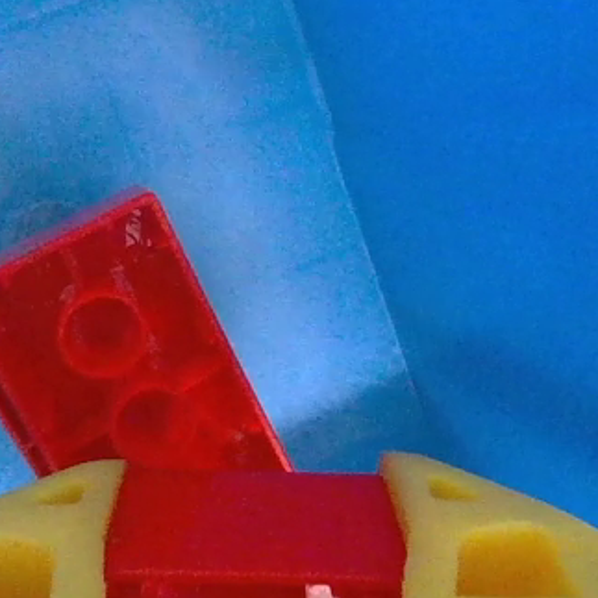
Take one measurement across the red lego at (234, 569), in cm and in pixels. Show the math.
Actual size ~ 2.8 cm
Edge pixels: (106, 569), (402, 569)
Size in pixels = 402 - 106 = 296 px
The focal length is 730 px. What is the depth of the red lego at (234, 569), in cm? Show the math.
Distance from the camera = focal length * actual size / size in pixels = 730 * 2.8 / 296 = 6.9 cm
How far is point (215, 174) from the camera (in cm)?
15.4
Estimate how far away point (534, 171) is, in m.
0.096
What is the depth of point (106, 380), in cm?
10.4
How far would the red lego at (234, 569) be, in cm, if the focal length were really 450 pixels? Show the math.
Distance from the camera = focal length * actual size / size in pixels = 450 * 2.8 / 296 = 4.3 cm
